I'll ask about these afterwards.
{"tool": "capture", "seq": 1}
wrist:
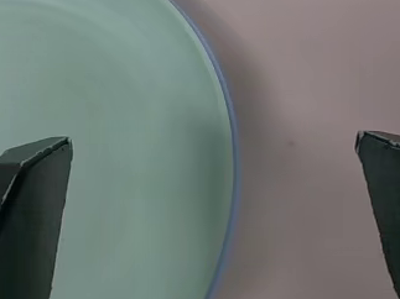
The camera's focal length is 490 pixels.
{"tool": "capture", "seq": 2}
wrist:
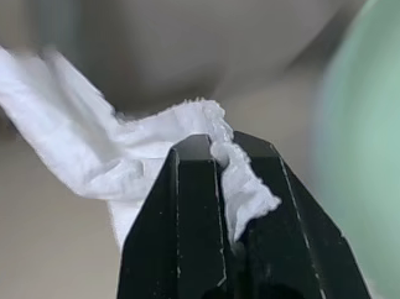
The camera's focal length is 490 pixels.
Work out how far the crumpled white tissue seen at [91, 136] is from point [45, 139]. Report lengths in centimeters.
0.9 cm
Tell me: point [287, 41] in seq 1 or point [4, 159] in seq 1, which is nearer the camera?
Point [4, 159] in seq 1
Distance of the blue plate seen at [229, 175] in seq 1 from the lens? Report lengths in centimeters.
14.8 cm
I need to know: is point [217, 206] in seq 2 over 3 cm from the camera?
Yes
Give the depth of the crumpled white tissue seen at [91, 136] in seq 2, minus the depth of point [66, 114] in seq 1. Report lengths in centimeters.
-7.1 cm
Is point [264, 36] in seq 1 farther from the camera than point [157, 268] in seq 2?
Yes
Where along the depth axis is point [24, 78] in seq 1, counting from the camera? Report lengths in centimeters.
17.7 cm
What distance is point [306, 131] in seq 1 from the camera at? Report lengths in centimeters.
16.4 cm
